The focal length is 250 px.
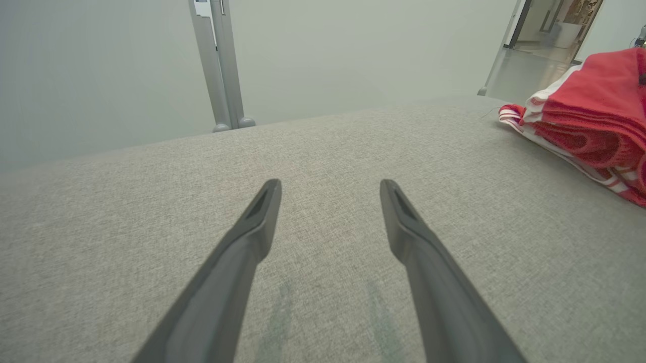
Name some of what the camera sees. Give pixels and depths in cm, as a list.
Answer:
- grey metal post [219, 66]: 54.4 cm

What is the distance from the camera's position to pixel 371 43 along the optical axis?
0.67 m

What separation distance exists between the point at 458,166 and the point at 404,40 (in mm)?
599

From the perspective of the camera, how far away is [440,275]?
6.6 cm

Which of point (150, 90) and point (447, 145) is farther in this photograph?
point (150, 90)

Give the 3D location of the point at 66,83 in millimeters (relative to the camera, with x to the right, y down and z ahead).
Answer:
(-469, -162, 424)

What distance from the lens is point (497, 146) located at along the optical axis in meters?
0.30

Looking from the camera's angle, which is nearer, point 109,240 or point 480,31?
point 109,240

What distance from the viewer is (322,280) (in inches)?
5.61

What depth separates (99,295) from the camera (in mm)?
126

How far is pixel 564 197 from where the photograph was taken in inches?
8.77

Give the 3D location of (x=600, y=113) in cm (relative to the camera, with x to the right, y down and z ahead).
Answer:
(26.4, -5.6, 22.2)

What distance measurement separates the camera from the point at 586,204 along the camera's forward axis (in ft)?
0.71

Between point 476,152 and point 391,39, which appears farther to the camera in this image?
point 391,39

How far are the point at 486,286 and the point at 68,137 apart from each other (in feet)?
2.29

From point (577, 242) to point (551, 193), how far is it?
0.196 ft

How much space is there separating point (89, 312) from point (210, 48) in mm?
528

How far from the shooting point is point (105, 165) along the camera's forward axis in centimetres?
23.4
